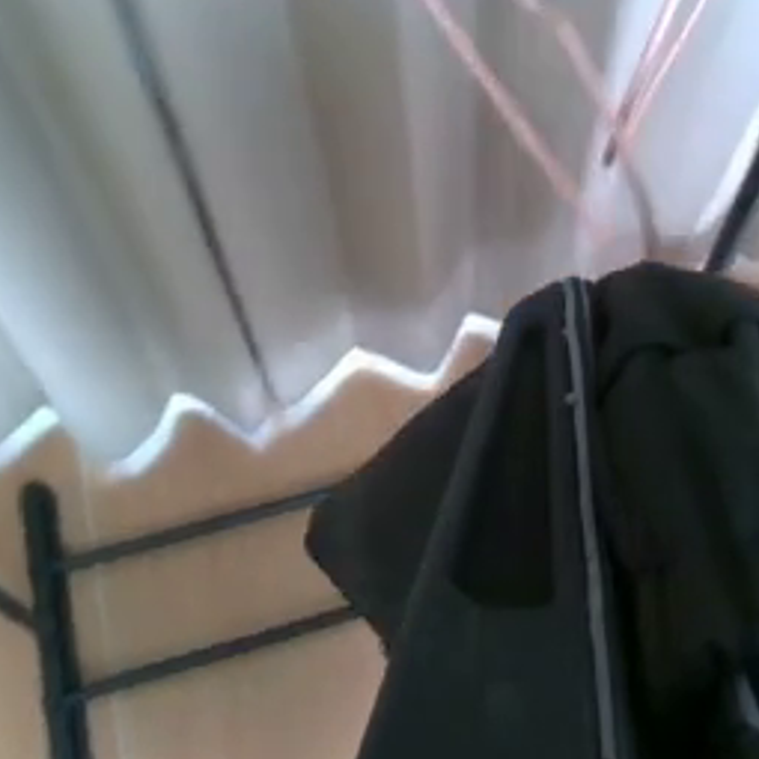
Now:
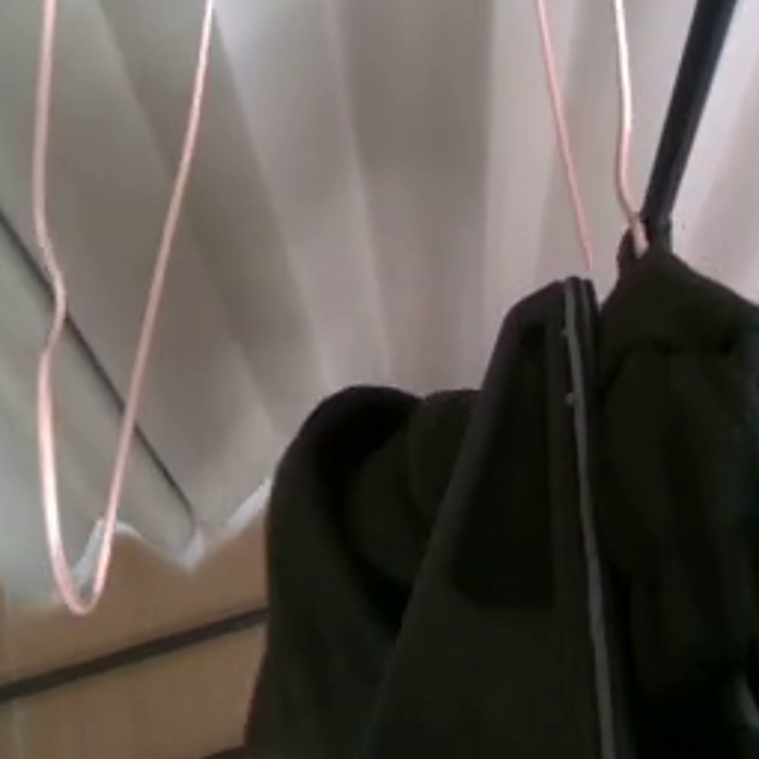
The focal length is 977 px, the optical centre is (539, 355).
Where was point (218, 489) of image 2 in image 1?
[294, 370]
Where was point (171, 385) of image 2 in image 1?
[266, 248]
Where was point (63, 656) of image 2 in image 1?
[142, 524]
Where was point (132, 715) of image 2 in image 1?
[212, 583]
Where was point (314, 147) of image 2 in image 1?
out of view
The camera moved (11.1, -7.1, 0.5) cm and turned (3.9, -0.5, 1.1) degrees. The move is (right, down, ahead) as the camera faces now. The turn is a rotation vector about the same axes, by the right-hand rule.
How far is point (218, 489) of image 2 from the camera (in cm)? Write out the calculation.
In image 1: (294, 370)
Lens distortion: small
With the camera's turn undone = (294, 370) rotated by (-3.9, 0.5, -1.1) degrees = (303, 441)
Parallax in x = 303 - 218 = 85 px
Pixels from centre = 303 - 539 = -236 px
Depth = (focal length * move right - pixels from centre * move ahead) / parallax = (977 * 11.1 - (-236) * 0.5) / 85 = (10844.7 - (-118)) / 85 = 10962.7 / 85 = 129.0 cm
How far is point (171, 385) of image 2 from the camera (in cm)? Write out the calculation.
In image 1: (266, 248)
Lens distortion: small
With the camera's turn undone = (266, 248) rotated by (-3.9, 0.5, -1.1) degrees = (275, 320)
Parallax in x = 275 - 171 = 104 px
Pixels from centre = 275 - 539 = -264 px
Depth = (focal length * move right - pixels from centre * move ahead) / parallax = (977 * 11.1 - (-264) * 0.5) / 104 = (10844.7 - (-132)) / 104 = 10976.7 / 104 = 105.5 cm
